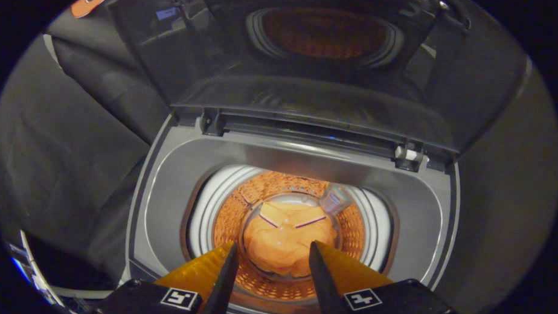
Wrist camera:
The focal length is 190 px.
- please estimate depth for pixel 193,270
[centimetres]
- Somewhere near 9.1 centimetres.
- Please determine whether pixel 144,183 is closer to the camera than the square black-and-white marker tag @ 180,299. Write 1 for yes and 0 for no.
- 0
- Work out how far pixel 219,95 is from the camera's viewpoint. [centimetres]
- 20.0 centimetres.
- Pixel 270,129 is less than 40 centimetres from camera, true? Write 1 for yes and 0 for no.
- 1
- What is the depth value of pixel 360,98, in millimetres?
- It's about 165 millimetres away.
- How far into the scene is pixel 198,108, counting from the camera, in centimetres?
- Somewhere near 22.5 centimetres.
